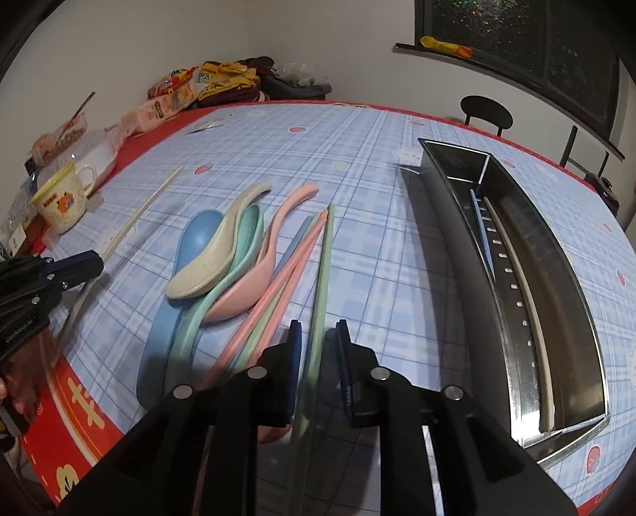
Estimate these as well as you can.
1. Identify the one closer to the camera: the spot at pixel [210, 154] or the green chopstick at [324, 262].
green chopstick at [324, 262]
2. Which one is deeper in the image, the spot at pixel [219, 300] or the spot at pixel [150, 190]?
spot at pixel [150, 190]
3. I'm wondering how far the spot at pixel [216, 158] is from the green chopstick at [324, 262]. Answer in mm. Number only.
245
4. how far away is the spot at pixel [239, 180] from the spot at pixel [445, 435]
Answer in mm. Number only.
274
